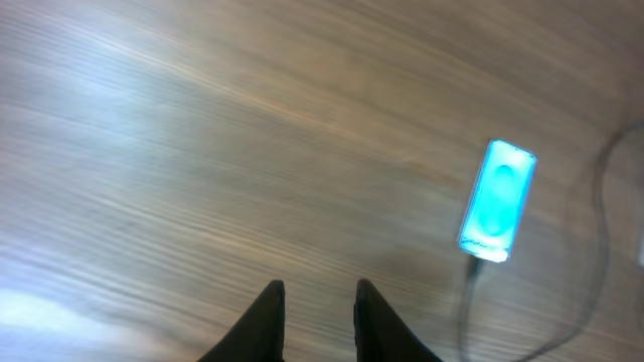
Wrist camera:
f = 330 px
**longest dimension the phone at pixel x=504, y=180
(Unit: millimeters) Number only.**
148

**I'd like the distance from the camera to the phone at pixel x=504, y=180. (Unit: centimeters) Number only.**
41.2

